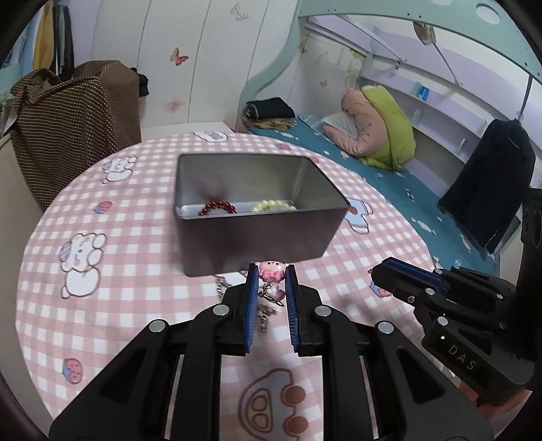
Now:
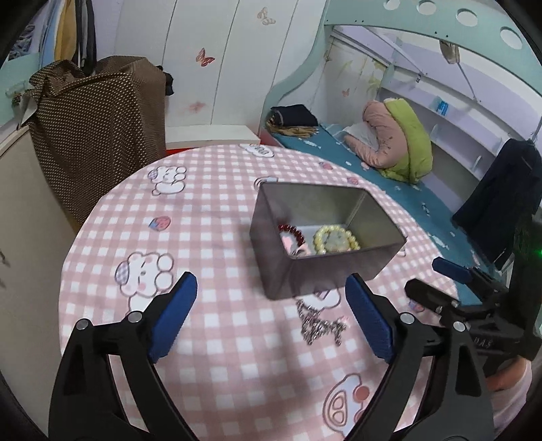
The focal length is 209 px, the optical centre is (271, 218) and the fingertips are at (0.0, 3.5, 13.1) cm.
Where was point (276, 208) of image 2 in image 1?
[211, 185]
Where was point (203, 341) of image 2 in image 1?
[116, 314]
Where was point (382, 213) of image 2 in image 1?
[324, 180]
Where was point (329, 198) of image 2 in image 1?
[268, 170]
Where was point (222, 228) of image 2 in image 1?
[156, 207]
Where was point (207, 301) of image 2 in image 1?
[126, 276]
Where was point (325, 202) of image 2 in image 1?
[264, 174]
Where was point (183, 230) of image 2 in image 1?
[120, 212]
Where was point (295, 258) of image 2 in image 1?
[188, 218]
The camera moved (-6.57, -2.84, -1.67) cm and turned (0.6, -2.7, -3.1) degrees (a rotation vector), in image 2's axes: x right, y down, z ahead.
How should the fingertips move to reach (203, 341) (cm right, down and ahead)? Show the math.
In image 1: (116, 314)
Lens distortion: too large to triangulate
Estimated depth ≈ 13.9 cm
Right of the camera ≈ -5.5 cm
Down from the camera ≈ 9.9 cm
Offset = (right, down, depth) - fingertips = (-5.5, 9.9, 13.9) - (0.0, 3.5, 13.1) = (-5.5, 6.4, 0.8) cm
If I closed now, would that point be between the fingertips? no
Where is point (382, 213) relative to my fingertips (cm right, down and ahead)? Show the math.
In image 1: (324, 180)
Lens distortion: too large to triangulate
Estimated depth ≈ 22.0 cm
Right of the camera ≈ 13.0 cm
Down from the camera ≈ -0.5 cm
Offset = (right, down, depth) - fingertips = (13.0, -0.5, 22.0) - (0.0, 3.5, 13.1) = (13.0, -4.0, 8.9) cm
If I closed now, would that point be between the fingertips? no
